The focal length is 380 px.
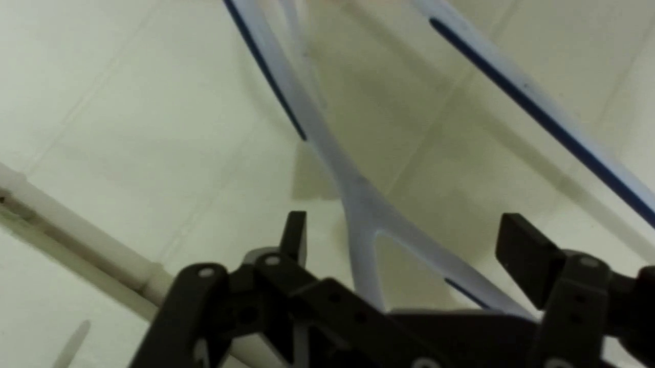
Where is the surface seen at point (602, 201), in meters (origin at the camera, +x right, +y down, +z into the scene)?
(0.170, 0.009, 0.235)

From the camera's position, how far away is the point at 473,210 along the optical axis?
0.736 ft

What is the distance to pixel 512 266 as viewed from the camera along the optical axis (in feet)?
0.496

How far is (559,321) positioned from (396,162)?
146 mm

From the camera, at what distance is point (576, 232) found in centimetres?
23.1

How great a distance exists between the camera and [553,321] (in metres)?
0.083

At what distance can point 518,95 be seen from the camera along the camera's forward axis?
234mm

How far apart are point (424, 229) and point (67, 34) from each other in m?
0.227

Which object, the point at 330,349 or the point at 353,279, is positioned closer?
the point at 330,349

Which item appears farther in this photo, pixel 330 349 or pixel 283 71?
pixel 283 71

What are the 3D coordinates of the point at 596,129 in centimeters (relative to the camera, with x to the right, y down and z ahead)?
(17.0, -3.7, 23.9)

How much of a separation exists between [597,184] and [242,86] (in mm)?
226

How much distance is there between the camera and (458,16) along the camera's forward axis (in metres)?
0.235

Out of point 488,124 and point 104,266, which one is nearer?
point 104,266

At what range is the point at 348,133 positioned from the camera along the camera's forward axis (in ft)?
0.720

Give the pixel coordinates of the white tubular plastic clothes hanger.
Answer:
(357, 204)

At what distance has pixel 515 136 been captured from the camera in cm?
23.2

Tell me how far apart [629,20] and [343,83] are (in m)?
0.198
